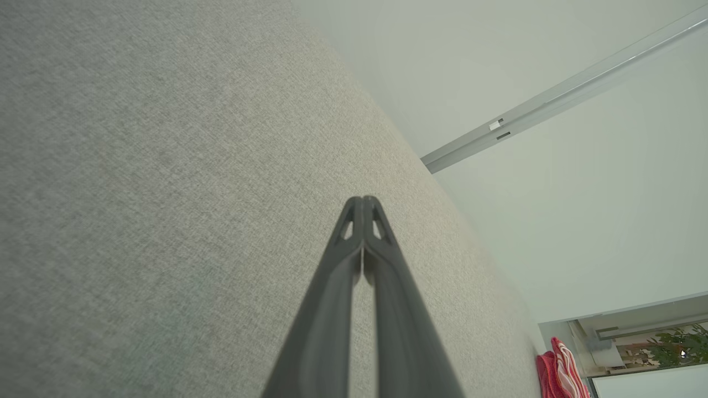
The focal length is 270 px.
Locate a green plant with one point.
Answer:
(677, 345)

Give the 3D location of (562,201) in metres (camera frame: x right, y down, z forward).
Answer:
(0.628, 0.038, 0.811)

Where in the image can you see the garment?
(558,370)

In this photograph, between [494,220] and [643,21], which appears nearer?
[643,21]

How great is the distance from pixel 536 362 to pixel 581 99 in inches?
23.37

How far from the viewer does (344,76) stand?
1.184 ft

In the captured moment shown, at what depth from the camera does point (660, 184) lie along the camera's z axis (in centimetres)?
71.7

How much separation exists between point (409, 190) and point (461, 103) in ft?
1.472

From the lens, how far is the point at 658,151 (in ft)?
2.188

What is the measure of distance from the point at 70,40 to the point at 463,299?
0.415 m

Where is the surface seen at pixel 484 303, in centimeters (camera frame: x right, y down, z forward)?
(18.5, 16.6, 38.7)

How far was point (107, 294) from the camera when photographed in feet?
0.350

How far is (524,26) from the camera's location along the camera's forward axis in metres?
0.567

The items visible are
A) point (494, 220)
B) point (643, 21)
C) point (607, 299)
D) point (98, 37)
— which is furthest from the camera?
point (607, 299)

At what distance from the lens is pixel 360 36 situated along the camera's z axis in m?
0.632

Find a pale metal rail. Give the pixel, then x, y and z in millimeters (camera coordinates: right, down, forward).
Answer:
(553,105), at (484, -206, 653)

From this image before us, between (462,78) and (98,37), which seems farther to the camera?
(462,78)

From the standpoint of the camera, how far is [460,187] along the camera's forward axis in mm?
851

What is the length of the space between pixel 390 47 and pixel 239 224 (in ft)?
2.018

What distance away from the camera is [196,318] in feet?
0.416
